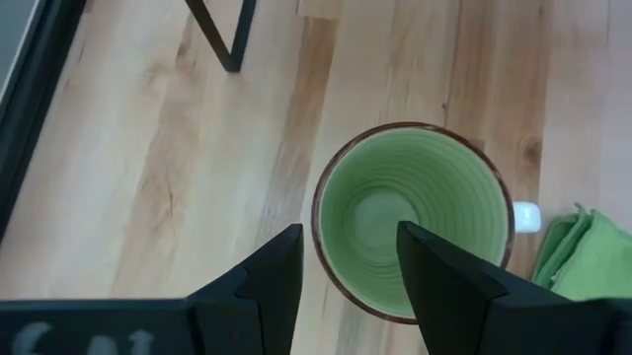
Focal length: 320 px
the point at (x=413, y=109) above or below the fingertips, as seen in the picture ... above
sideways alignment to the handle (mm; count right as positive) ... 142
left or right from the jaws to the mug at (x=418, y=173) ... right
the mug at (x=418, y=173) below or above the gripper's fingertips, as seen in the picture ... above
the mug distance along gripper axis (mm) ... 94
